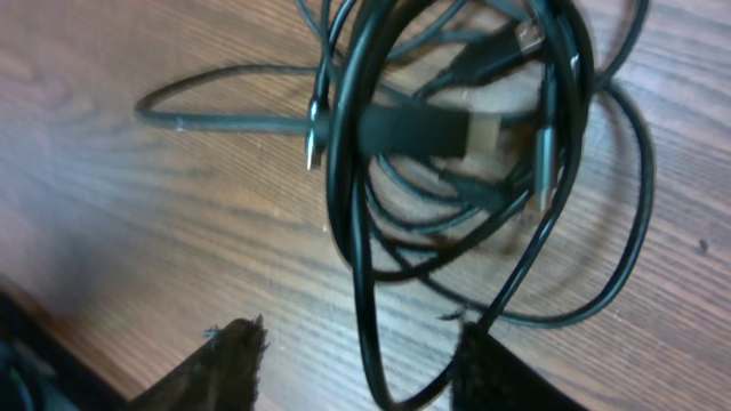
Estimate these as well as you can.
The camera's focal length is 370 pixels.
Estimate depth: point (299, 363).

The depth is 22.7 cm.

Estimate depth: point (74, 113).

The depth is 27.2 cm.

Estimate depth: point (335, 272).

The depth is 21.1 cm.

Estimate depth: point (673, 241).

The depth is 15.3 cm.

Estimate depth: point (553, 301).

The depth is 17.2 cm.

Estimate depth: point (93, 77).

The depth is 26.1 cm.

